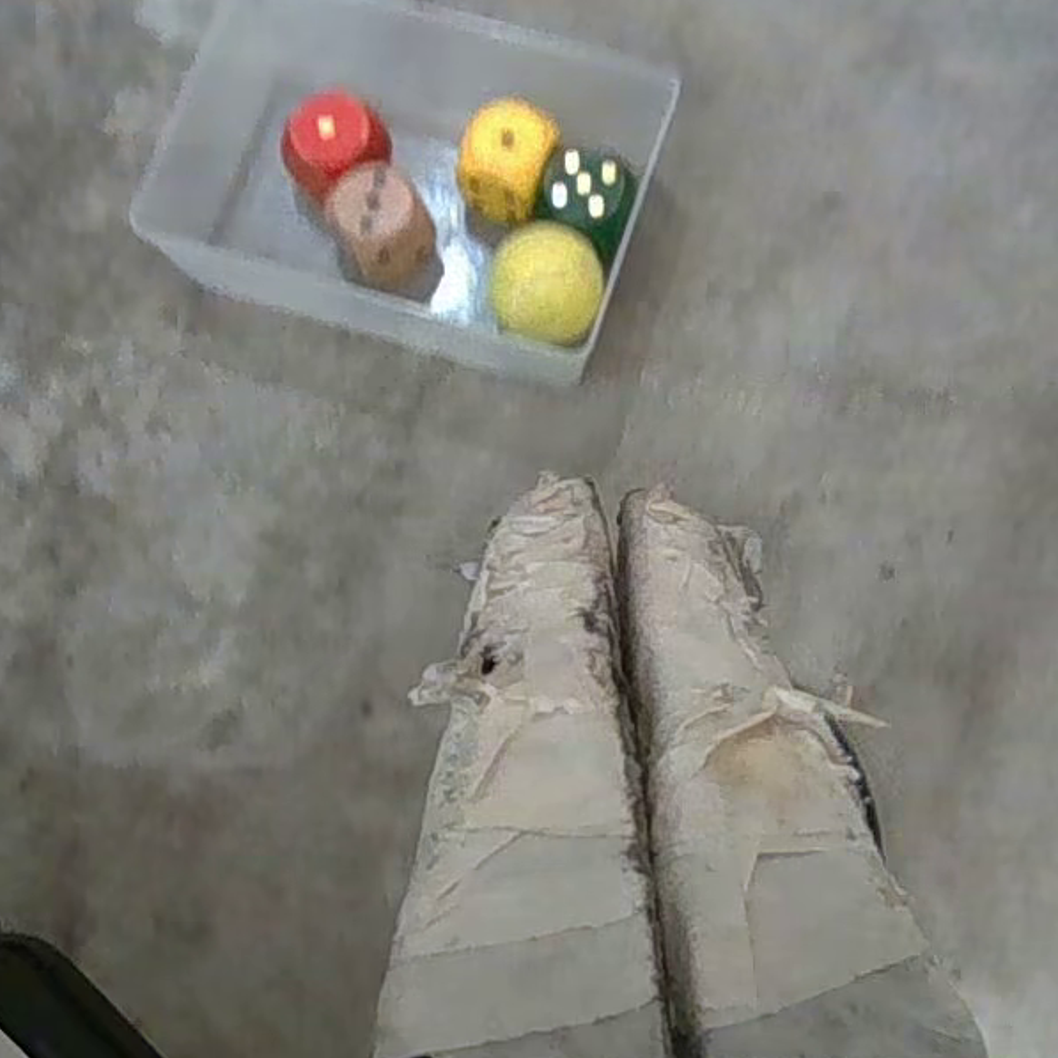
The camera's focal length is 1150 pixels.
Which direction, right or left, gets the red die seen at (x=337, y=137) over to the dark green die seen at (x=589, y=176)?
Answer: right
Which direction, right or left, would a robot push the red die seen at (x=337, y=137) to get it to the tennis ball?
Answer: right
which way does the red die seen at (x=337, y=137) need to move to get to the yellow die seen at (x=511, y=137)? left or right?
Answer: right
Is the measured width of the yellow die seen at (x=511, y=137) above 8 cm? (yes/no)
Answer: no
